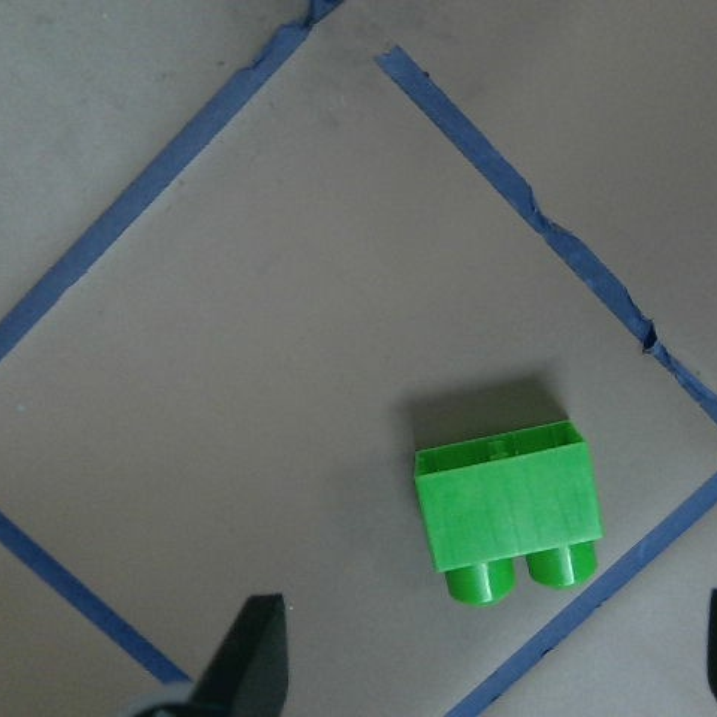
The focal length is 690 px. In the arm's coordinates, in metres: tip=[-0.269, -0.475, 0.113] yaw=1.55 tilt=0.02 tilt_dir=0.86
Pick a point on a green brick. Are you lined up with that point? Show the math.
Green brick: at (504, 496)
Spot straight below the gripper: (473, 499)
Gap right in the image: about 0.011 m
Gap up in the image: about 0.000 m
Image right, in the arm's axes = (cos(yaw), sin(yaw)) = (cos(1.55), sin(1.55)) = (0.021, 1.000)
Image up, in the arm's axes = (-sin(yaw), cos(yaw)) = (-1.000, 0.021)
Move = gap right * image right + gap up * image up = 0.011 * (0.021, 1.000) + 0.000 * (-1.000, 0.021) = (0.000, 0.011) m
New position = tip + move = (-0.269, -0.475) + (0.000, 0.011) = (-0.269, -0.464) m
Length of the move = sqrt(0.000^2 + 0.011^2) = 0.011 m
Lined up (within 0.02 m)? 0.011 < 0.02, so yes
